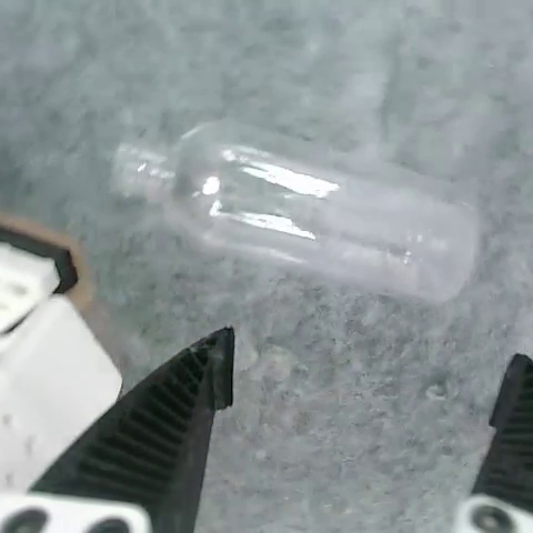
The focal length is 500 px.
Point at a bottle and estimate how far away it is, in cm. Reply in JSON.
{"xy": [254, 193], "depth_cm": 18.5}
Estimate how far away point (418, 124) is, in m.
0.181
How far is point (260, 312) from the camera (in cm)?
20.2
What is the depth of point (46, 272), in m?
0.181
